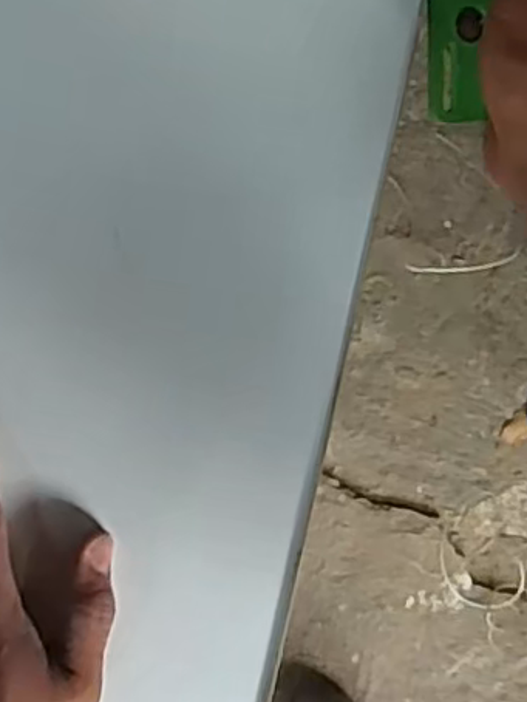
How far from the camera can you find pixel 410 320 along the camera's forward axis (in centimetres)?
122.2

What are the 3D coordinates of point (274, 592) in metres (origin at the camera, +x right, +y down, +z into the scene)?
(0.005, 0.108, 0.394)

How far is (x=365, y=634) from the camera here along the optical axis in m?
1.209

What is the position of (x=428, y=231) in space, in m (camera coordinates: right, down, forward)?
(0.230, -0.166, 1.213)

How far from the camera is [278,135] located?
15.58 inches

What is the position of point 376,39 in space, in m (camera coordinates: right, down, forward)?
(0.049, -0.136, 0.382)

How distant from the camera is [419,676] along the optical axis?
3.997ft

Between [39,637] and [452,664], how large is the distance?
3.223 ft

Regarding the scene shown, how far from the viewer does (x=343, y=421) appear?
1.224m

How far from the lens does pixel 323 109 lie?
0.390 metres

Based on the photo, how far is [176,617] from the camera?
1.307 ft

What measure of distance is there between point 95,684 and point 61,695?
15mm

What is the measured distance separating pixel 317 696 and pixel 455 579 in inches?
9.95

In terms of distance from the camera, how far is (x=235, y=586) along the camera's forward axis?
396mm

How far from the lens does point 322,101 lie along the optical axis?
15.33 inches
